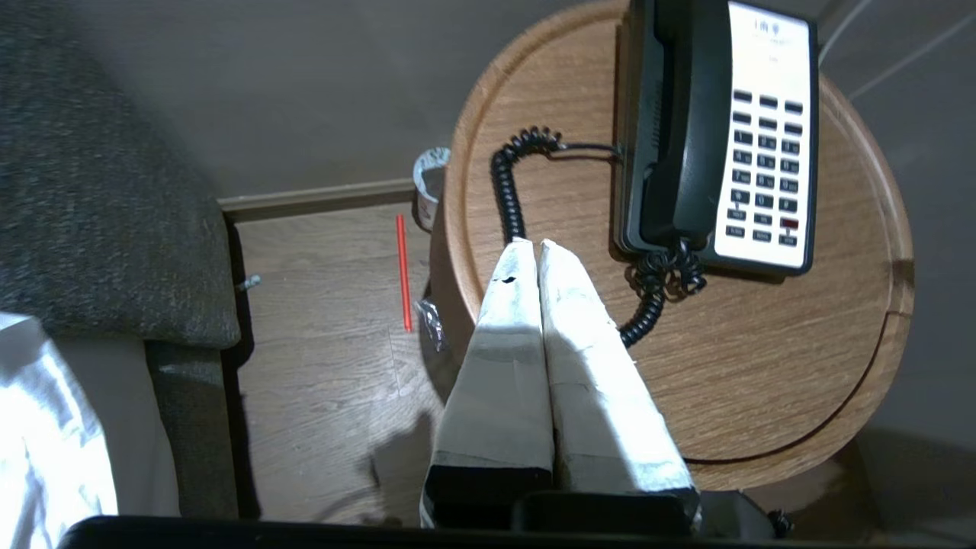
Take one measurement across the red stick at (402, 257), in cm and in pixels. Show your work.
True size: about 23.9 cm
Edges: (399, 214), (408, 331)
Apparent size = sqrt((408 - 399)^2 + (331 - 214)^2) = 117 px
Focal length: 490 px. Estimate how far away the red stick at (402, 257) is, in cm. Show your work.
Distance = focal length * true size / apparent size = 490 * 23.9 / 117 = 100.1 cm
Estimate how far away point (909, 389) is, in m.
0.884
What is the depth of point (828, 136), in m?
0.439
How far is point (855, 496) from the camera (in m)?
1.033
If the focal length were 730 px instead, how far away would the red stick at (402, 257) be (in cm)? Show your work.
Distance = focal length * true size / apparent size = 730 * 23.9 / 117 = 149.1 cm
